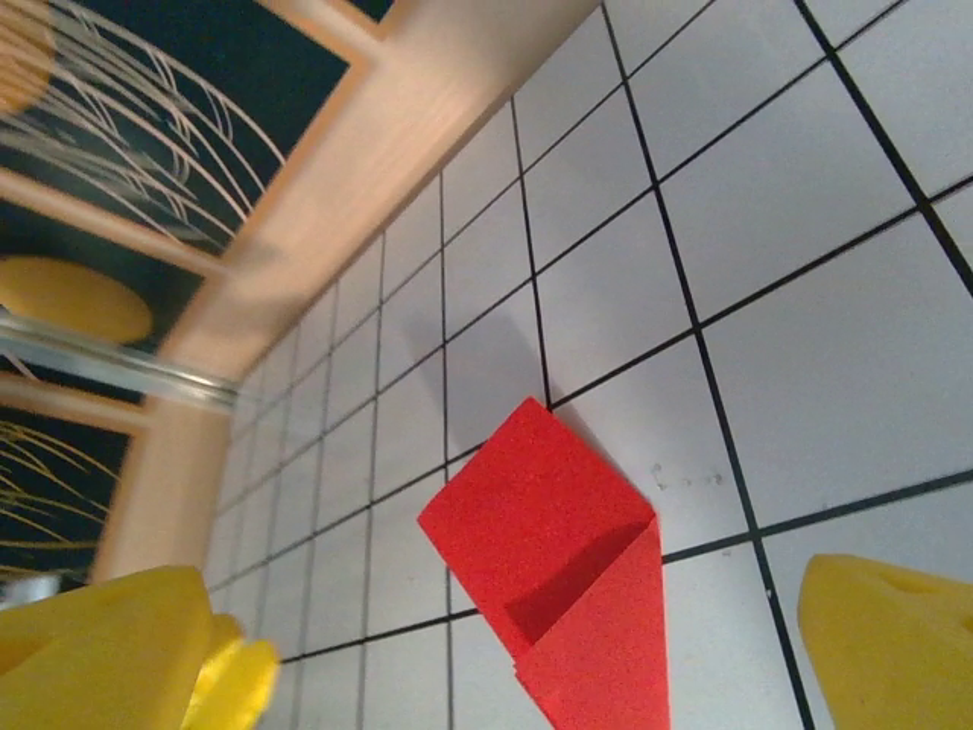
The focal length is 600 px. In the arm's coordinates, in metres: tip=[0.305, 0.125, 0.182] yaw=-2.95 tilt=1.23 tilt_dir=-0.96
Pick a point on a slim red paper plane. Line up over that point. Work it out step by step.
Slim red paper plane: at (541, 531)
Spot straight below the gripper: (918, 670)
Offset right in the image: about -0.138 m
Offset up in the image: about 0.076 m
Image right, in the arm's axes = (cos(yaw), sin(yaw)) = (cos(-2.95), sin(-2.95)) = (-0.982, -0.190)
Image up, in the arm's axes = (-sin(yaw), cos(yaw)) = (0.190, -0.982)
Move = offset right * image right + offset up * image up = -0.138 * (-0.982, -0.190) + 0.076 * (0.190, -0.982) = (0.150, -0.048) m
Target = tip + move = (0.305, 0.125) + (0.150, -0.048) = (0.455, 0.077) m
Length of the move = sqrt(0.150^2 + (-0.048)^2) = 0.157 m
Lined up already (within 0.02 m)? 0.157 >= 0.02, so no
